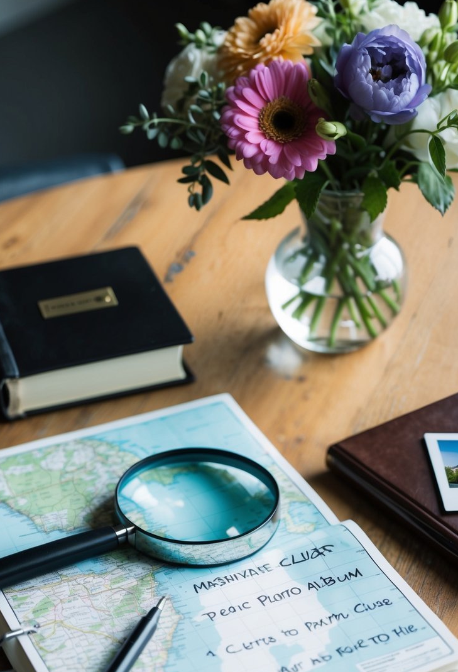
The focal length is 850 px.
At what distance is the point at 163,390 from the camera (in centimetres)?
106

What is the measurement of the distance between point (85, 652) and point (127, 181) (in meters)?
0.98

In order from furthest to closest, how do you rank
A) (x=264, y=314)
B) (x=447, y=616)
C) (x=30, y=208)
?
(x=30, y=208) → (x=264, y=314) → (x=447, y=616)

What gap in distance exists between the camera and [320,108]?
2.89 feet

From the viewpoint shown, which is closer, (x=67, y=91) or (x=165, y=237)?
(x=165, y=237)

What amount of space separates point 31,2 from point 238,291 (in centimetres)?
369

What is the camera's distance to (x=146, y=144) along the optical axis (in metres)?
3.51

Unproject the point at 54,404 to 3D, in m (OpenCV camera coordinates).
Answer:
(-0.21, 0.08, 1.03)

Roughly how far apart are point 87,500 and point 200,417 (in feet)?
0.59

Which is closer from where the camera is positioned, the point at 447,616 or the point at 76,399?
the point at 447,616

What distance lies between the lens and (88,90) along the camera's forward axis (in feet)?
12.8

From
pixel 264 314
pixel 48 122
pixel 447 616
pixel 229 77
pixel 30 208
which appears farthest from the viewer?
pixel 48 122

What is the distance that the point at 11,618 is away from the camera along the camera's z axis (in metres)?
0.73

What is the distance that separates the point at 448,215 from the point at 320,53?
529mm

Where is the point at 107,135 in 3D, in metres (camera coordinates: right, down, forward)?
(-0.51, -0.85, 3.61)

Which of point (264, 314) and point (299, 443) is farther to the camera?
point (264, 314)

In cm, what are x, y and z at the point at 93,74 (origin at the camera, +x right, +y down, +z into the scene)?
(-63, -123, 401)

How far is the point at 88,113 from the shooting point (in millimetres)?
3766

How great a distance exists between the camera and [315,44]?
923 mm

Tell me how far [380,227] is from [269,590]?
493 mm

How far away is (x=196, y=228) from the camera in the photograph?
137cm

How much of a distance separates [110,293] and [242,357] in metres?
0.19

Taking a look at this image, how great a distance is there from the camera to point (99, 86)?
3.93 m
